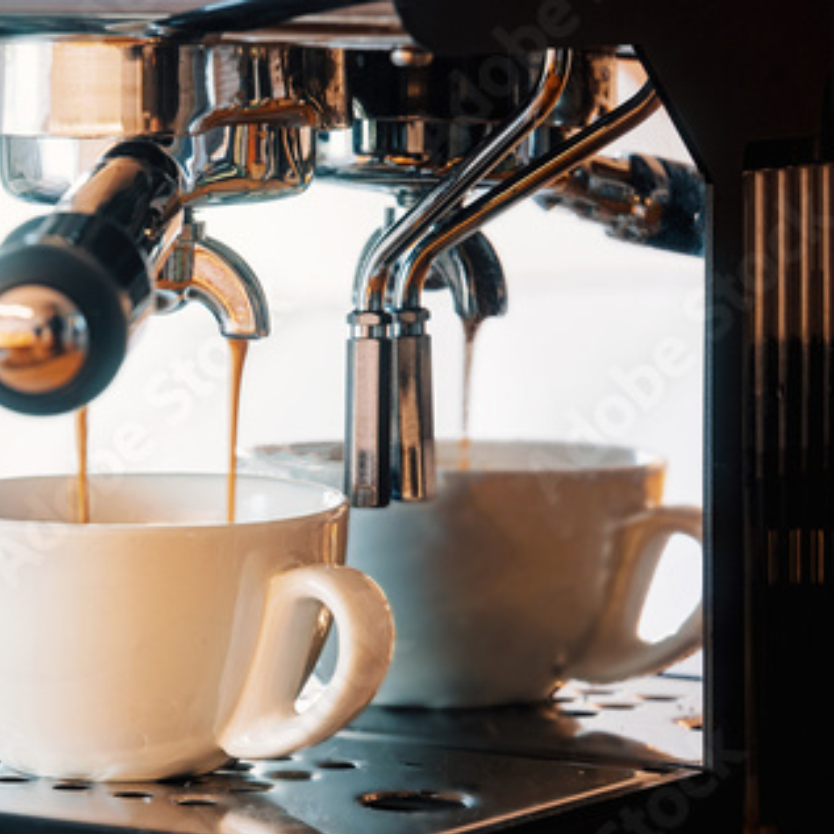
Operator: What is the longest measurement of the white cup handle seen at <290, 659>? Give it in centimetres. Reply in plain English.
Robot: That's around 4.2 centimetres.
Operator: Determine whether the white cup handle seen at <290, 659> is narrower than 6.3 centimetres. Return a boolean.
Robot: True
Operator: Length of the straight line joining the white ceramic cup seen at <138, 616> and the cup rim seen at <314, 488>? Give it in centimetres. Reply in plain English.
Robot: Roughly 6.7 centimetres.
